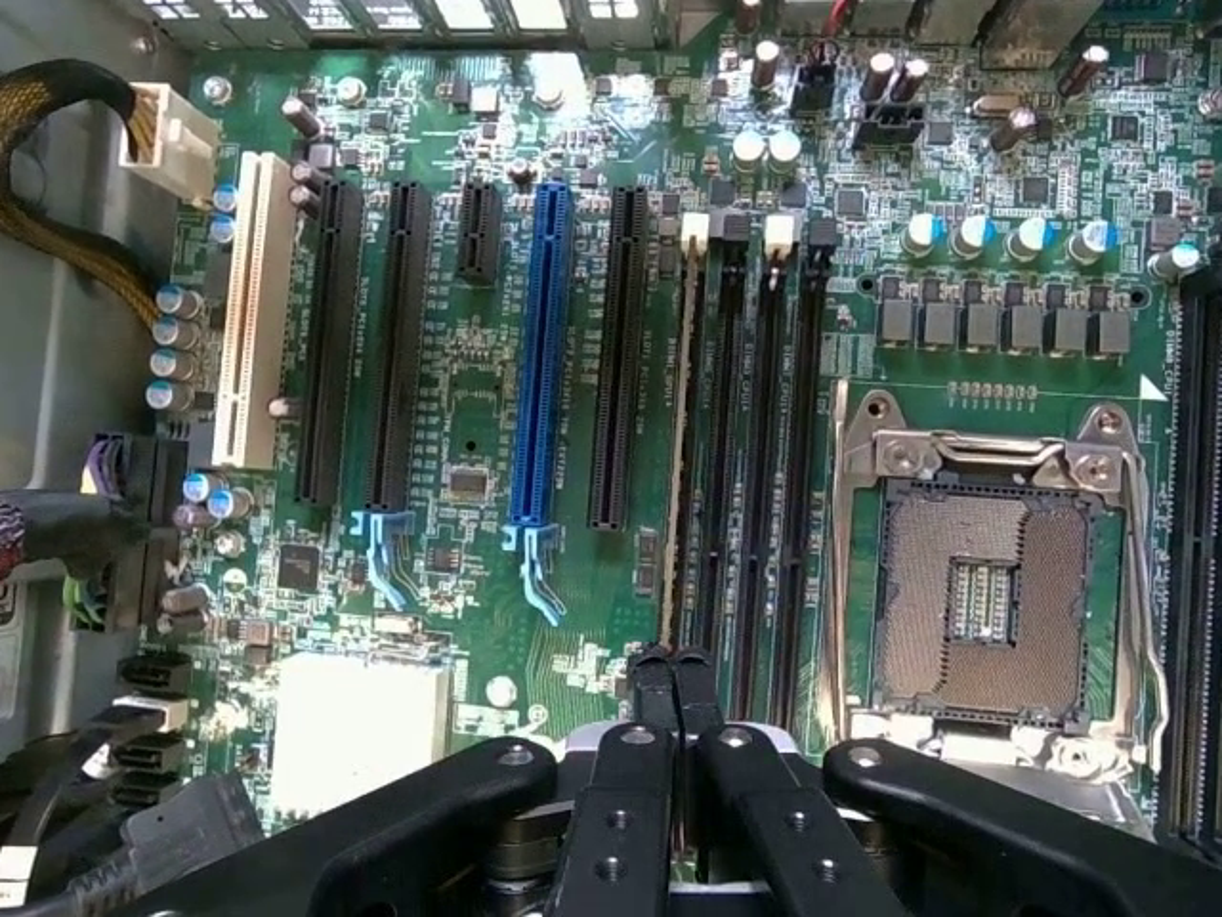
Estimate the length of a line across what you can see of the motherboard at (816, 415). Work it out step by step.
Physical size ≈ 27.2 cm
Edges: (158, 412), (1172, 417)
Size in the image = √((1172 − 158)² + (417 − 412)²) = 1014 px
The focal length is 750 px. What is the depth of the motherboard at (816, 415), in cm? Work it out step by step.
Distance from the camera = focal length × physical size / size in the image = 750 × 27.2 / 1014 = 20.1 cm
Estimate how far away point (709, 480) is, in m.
0.194
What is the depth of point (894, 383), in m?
0.193
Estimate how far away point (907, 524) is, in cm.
18.9
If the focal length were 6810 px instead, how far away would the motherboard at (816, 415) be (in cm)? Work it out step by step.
Distance from the camera = focal length × physical size / size in the image = 6810 × 27.2 / 1014 = 182.7 cm
